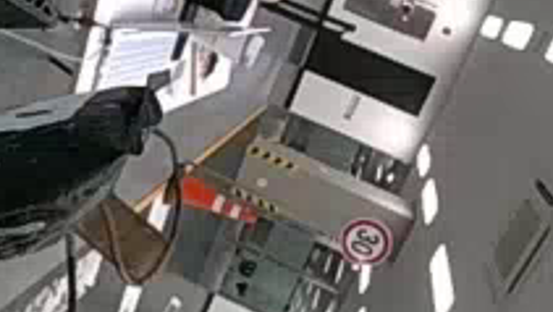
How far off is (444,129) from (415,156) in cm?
90.6

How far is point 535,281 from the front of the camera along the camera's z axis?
3.57 meters

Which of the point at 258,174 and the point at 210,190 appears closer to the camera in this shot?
the point at 210,190

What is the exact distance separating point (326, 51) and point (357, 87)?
0.74 meters

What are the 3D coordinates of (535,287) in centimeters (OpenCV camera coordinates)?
(160.5, 81.6, 353.2)

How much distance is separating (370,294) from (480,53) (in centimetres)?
375.0

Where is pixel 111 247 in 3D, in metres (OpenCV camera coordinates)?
(-0.578, 0.322, 1.954)

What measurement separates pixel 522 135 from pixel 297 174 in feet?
10.61

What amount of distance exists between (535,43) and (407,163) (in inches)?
137.45

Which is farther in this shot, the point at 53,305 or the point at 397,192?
the point at 397,192

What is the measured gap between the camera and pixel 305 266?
9664mm

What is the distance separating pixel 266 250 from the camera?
966.6cm

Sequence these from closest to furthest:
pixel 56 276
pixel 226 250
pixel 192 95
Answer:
pixel 192 95 < pixel 56 276 < pixel 226 250

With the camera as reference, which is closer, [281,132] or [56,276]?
[56,276]

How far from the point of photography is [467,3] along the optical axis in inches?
333.29

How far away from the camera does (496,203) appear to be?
191.31 inches

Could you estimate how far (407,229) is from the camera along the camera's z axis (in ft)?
24.92

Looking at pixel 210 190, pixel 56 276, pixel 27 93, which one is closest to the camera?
pixel 27 93

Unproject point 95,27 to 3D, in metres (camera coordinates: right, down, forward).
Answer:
(-0.329, -0.233, 1.026)

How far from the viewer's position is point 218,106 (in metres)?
5.89

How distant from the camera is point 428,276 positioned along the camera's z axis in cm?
582.5

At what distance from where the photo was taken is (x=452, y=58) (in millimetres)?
8623

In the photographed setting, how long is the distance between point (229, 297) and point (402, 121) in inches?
165.95
